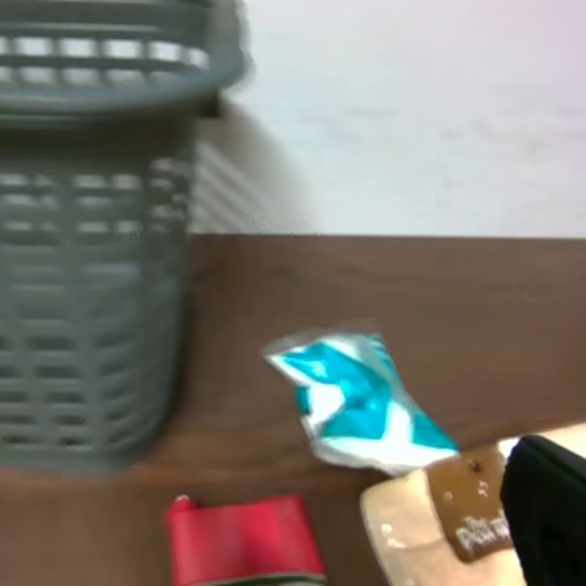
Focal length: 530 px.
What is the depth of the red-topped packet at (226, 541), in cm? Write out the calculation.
Real span ≈ 8.5 cm
Endpoints: (171, 541), (314, 541)
Apparent span = 314 − 171 = 143 px
Distance = focal length × real span / apparent span = 530 × 8.5 / 143 = 31.5 cm
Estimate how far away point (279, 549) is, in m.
0.303
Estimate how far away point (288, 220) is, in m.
0.639
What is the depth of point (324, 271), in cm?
58.3
